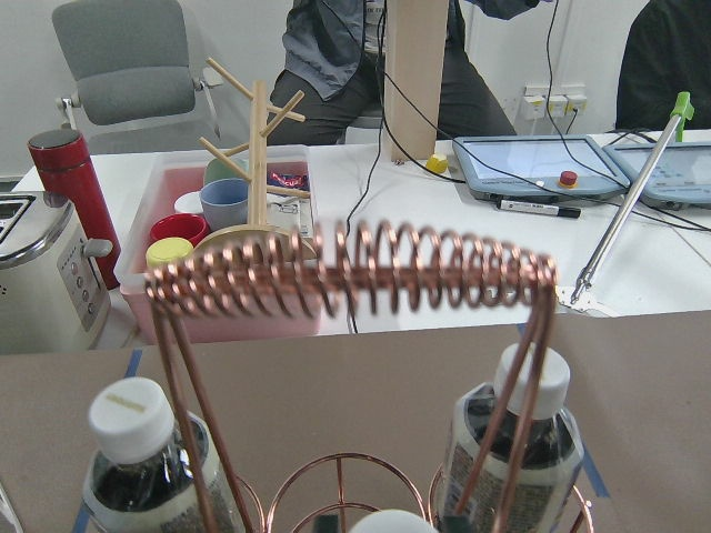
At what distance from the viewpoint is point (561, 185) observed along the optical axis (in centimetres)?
93.5

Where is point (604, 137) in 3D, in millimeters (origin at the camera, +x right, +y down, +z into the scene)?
(545, -290, 1130)

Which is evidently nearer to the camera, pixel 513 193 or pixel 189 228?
pixel 189 228

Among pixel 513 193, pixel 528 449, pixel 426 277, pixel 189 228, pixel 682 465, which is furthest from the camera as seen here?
pixel 513 193

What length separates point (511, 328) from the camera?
0.547m

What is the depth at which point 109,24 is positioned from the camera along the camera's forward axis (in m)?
1.819

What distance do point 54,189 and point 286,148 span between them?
1.108ft

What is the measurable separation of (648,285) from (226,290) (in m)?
0.805

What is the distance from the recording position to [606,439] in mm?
442

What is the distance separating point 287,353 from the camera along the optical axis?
1.701 ft

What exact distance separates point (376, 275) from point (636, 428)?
0.439 m

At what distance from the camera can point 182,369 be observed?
504mm

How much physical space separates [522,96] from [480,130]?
1340mm

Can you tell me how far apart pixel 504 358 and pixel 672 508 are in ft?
0.925

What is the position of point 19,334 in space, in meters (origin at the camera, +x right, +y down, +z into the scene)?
(-0.367, 0.071, 0.562)

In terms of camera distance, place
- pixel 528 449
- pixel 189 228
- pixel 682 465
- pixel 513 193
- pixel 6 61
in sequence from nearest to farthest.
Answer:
pixel 528 449 < pixel 682 465 < pixel 189 228 < pixel 513 193 < pixel 6 61

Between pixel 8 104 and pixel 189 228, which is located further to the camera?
pixel 8 104

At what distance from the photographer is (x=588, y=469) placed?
0.419m

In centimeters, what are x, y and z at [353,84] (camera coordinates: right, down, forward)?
(-0.5, -45.6, 127.7)

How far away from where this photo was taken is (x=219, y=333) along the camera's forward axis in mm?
647

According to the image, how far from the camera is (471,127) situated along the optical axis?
1.257m

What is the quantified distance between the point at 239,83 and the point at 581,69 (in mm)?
2104

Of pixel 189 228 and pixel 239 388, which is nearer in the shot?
pixel 239 388
